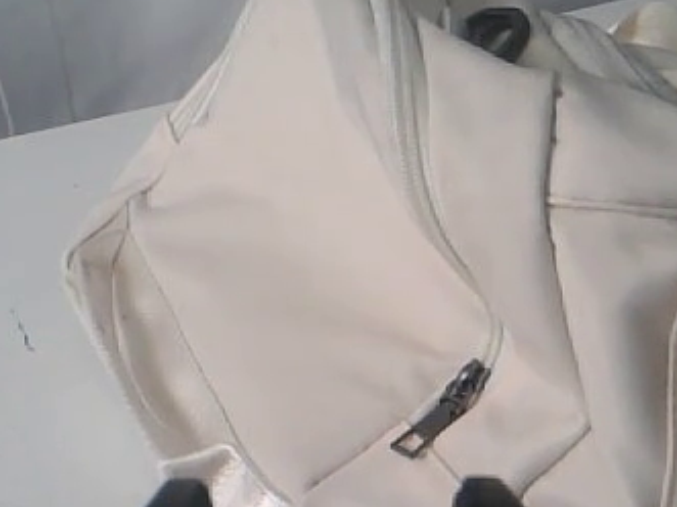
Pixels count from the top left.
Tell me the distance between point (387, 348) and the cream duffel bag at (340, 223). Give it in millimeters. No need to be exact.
45 mm.

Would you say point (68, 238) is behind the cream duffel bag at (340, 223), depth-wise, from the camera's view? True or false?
True.

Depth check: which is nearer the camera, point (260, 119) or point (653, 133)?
Point (653, 133).

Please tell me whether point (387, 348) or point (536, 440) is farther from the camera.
Point (387, 348).

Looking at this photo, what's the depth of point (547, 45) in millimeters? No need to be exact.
311 mm.

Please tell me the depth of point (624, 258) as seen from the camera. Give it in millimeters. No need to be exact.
252 mm.

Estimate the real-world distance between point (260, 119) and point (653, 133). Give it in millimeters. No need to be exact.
159 mm.

